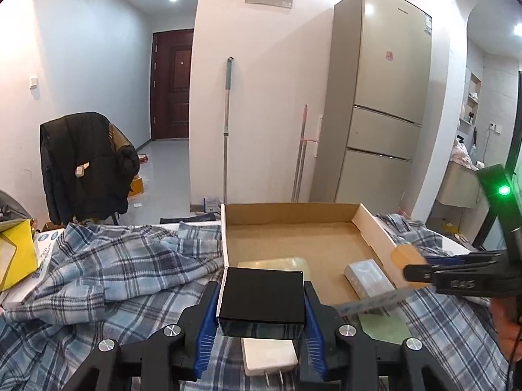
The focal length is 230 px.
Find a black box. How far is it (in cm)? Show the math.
Location: (262, 303)
Endpoints: (221, 301), (304, 306)
Size in pixels = sqrt((304 - 221)^2 + (306 - 301)^2) = 83 px
True size: about 3.7 cm
Distance from the camera = focal length * true size / size in pixels = 230 * 3.7 / 83 = 10.3 cm
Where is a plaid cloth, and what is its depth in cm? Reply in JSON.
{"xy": [118, 283], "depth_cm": 22.1}
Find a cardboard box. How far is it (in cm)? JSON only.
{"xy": [333, 236], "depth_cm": 35.7}
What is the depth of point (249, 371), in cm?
16.6
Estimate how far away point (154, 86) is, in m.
3.15
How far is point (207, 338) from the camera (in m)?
0.08
